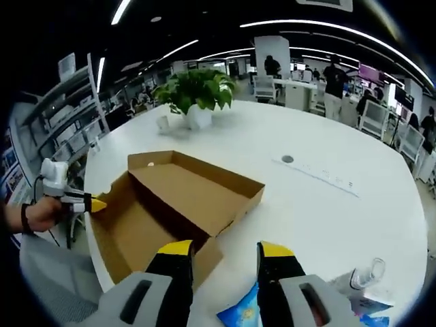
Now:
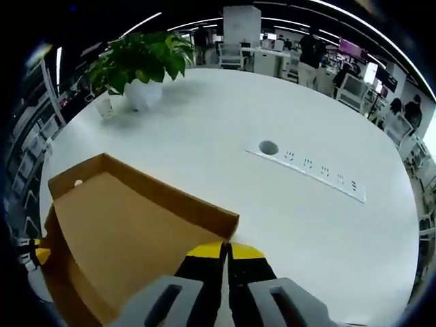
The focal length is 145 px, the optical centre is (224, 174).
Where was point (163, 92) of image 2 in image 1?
[212, 117]
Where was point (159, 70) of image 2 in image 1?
[212, 101]
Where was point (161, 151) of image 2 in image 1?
[215, 157]
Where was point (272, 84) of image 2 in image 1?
[297, 116]
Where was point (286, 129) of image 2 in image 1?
[302, 148]
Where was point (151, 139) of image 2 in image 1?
[206, 149]
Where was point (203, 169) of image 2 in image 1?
[244, 168]
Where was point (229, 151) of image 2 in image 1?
[261, 160]
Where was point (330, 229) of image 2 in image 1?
[329, 209]
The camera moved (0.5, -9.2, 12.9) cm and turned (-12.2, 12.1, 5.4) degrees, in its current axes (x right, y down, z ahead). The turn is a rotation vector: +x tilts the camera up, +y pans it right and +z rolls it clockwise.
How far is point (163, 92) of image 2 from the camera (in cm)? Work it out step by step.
Match in image 1: (212, 117)
Lens distortion: too large to triangulate
Estimated depth ≈ 51.2 cm
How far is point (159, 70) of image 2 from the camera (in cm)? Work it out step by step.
Match in image 1: (212, 101)
Lens distortion: too large to triangulate
Estimated depth ≈ 31.5 cm
